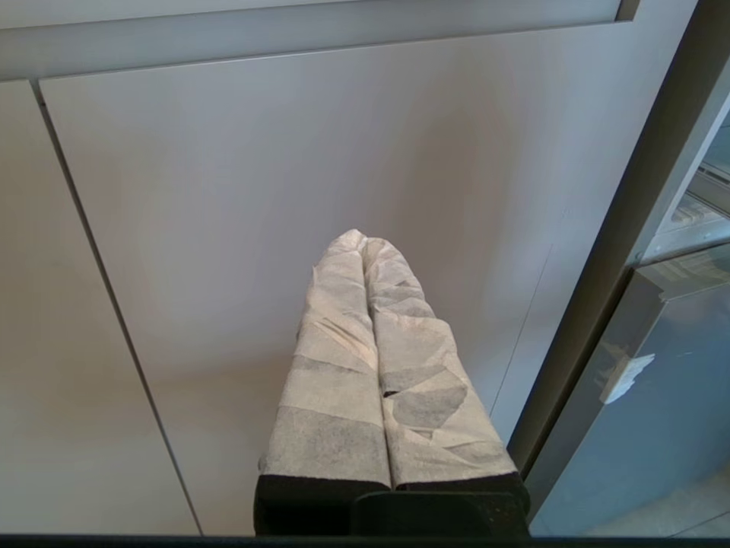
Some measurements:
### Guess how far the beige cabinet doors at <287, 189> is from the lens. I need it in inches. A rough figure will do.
15 inches

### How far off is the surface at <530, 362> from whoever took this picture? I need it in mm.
738 millimetres

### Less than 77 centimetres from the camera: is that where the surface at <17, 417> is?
yes

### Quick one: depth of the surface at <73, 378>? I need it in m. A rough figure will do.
0.39 metres

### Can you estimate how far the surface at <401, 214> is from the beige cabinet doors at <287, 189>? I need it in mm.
111 millimetres

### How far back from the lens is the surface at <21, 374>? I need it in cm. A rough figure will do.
36 centimetres

